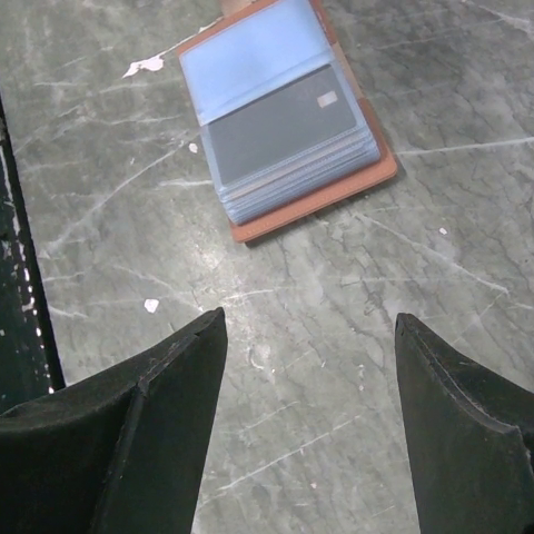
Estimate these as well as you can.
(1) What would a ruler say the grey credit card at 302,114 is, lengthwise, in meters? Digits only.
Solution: 0.085
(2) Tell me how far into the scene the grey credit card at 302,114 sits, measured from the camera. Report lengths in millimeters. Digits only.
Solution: 283
